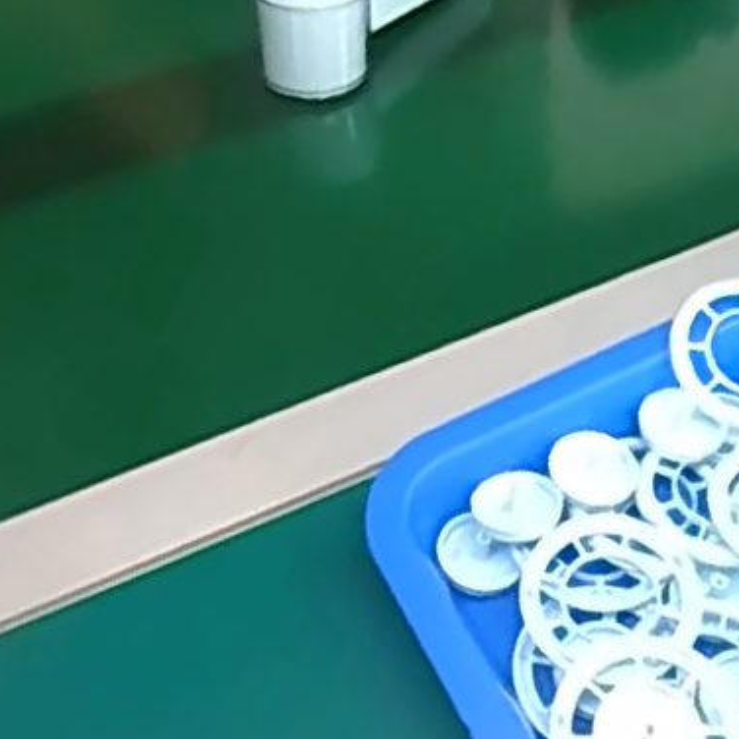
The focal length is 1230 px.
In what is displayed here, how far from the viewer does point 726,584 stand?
16.23 inches

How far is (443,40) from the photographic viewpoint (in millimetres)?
671

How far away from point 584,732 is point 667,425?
0.117 m

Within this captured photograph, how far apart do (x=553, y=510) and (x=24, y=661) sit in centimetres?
18.4

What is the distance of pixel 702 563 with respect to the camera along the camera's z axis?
1.360 ft

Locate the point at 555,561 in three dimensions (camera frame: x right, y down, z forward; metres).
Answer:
(0.063, 0.064, 0.420)

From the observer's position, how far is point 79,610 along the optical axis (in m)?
0.441

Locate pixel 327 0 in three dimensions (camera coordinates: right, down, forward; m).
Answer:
(-0.020, -0.176, 0.574)

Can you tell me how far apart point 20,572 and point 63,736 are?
7.3cm

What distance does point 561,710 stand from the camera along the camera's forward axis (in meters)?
0.385

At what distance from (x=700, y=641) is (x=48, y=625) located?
0.220 metres

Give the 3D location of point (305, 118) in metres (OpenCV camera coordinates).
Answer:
(-0.033, -0.129, 0.625)

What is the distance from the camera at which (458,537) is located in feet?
1.429

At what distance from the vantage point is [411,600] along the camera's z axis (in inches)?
15.88

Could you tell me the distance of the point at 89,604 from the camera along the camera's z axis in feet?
1.446

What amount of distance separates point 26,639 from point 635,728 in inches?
8.07

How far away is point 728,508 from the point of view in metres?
0.428

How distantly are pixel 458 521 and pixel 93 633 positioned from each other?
0.423 ft
